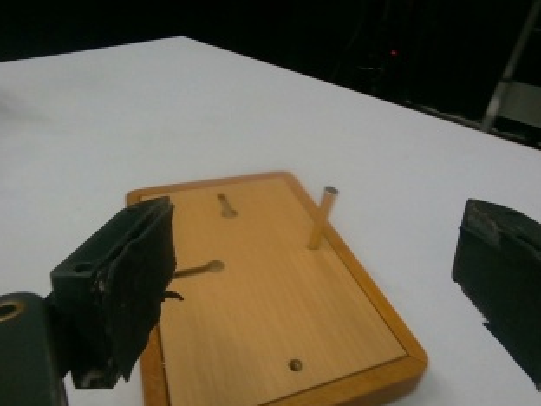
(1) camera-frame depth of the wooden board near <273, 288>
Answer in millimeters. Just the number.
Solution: 194
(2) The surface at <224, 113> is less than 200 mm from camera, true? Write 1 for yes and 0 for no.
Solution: 0
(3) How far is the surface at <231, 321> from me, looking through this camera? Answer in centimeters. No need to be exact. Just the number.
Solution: 18
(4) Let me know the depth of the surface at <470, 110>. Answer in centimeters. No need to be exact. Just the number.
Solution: 170
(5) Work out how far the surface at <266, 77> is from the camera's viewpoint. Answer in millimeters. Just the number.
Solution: 540
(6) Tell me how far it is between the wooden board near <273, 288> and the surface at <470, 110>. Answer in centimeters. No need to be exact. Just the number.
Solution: 182
